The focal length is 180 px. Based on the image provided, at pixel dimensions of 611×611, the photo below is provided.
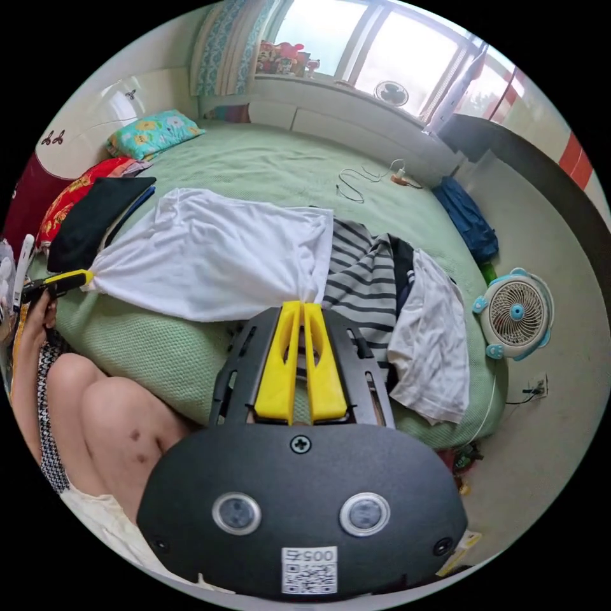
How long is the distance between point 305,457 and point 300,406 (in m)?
0.211

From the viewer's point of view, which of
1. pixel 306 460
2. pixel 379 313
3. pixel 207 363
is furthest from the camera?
pixel 379 313

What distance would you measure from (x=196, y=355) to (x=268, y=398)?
236mm

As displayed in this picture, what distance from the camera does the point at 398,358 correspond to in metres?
0.244

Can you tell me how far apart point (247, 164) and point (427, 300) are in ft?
2.236

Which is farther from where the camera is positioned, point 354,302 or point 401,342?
point 354,302

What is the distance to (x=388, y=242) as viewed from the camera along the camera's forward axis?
34.4 centimetres

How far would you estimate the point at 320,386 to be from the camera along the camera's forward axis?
0.068 m

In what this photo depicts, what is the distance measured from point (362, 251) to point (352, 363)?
0.342 meters

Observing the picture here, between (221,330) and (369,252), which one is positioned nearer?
(221,330)

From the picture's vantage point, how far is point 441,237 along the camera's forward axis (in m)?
0.588

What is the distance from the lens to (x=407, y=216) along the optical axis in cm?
57.1

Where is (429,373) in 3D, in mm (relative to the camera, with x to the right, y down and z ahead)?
(216, 115, 257)

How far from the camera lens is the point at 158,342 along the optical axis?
0.748ft

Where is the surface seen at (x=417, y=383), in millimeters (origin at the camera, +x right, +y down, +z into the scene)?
(183, 123, 244)

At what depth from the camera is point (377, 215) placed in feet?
1.645

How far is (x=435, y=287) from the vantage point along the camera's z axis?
0.307 m

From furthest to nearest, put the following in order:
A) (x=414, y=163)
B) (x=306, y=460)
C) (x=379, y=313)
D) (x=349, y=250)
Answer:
(x=414, y=163) → (x=349, y=250) → (x=379, y=313) → (x=306, y=460)

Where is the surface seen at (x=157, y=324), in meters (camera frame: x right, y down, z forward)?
(-0.254, 0.027, 0.238)

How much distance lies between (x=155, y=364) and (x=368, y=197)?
30.29 inches

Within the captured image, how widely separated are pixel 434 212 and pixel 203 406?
115.8 cm

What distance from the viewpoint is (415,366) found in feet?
0.797

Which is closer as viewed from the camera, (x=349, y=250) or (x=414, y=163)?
(x=349, y=250)
